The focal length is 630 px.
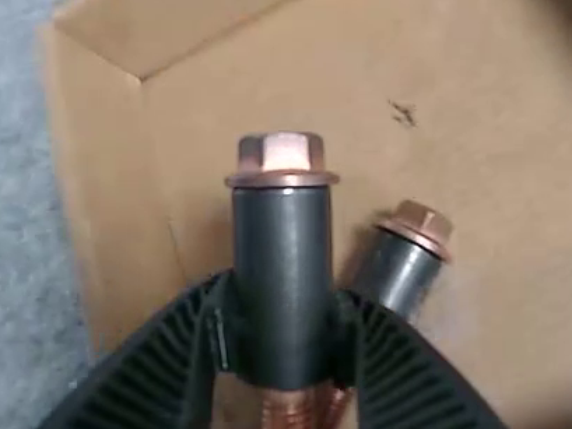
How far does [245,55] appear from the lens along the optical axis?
198mm

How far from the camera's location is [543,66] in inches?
6.42

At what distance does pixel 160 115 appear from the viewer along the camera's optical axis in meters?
0.203

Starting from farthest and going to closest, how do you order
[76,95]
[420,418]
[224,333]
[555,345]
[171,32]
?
[171,32], [76,95], [555,345], [224,333], [420,418]

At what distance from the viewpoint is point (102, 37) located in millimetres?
189

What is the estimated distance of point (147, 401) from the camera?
9.2 centimetres

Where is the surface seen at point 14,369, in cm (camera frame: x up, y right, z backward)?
(-4.6, -8.0, -19.6)

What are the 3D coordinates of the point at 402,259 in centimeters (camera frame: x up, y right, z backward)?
(-1.0, 2.7, -14.5)

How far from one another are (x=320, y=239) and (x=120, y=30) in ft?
0.363

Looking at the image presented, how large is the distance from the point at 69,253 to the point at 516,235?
134mm

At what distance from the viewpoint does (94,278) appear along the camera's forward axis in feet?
0.482

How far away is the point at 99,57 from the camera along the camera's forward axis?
0.638ft

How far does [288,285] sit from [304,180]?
0.062 feet

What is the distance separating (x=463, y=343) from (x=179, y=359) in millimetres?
76

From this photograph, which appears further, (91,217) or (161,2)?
(161,2)

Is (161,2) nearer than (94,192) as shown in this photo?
No

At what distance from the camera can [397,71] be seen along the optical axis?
0.583ft

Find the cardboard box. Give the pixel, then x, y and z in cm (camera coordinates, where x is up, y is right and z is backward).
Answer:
[484,120], at (2.5, 5.3, -16.4)
